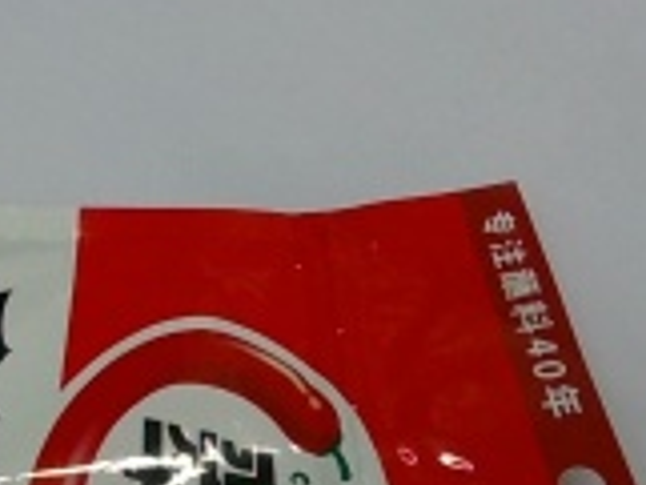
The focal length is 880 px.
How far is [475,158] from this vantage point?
227mm

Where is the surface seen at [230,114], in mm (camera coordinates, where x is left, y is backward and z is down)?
(24, -227, -33)

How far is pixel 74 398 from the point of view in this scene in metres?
0.159

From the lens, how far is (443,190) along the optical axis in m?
0.218

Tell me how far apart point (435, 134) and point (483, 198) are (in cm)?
3.4

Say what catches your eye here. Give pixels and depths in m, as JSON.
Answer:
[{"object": "red chilli pouch", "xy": [278, 322], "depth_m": 0.179}]

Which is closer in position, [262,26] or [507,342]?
[507,342]

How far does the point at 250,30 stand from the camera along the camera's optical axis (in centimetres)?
25.1

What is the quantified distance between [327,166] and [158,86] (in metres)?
0.051

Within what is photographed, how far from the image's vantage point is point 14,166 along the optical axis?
204mm

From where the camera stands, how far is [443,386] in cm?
16.9

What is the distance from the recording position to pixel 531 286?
0.185 m

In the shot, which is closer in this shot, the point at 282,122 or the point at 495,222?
the point at 495,222

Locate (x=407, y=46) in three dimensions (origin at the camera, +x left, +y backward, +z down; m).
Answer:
(-0.024, -0.256, -0.056)

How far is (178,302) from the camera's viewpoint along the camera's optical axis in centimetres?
18.0

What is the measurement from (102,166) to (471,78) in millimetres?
107

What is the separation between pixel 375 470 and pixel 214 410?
0.032 m

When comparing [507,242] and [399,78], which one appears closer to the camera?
[507,242]
